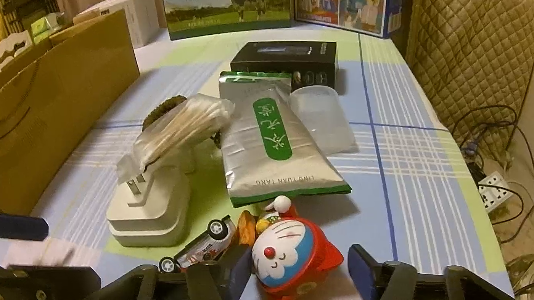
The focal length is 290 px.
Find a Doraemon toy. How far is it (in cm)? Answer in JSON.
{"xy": [293, 256], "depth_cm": 12.4}
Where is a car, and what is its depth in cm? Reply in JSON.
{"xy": [213, 242], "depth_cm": 16.6}
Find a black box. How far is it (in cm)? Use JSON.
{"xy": [310, 61], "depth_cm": 30.7}
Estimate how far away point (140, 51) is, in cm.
51.5
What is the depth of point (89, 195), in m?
0.228
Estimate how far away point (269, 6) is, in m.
0.502
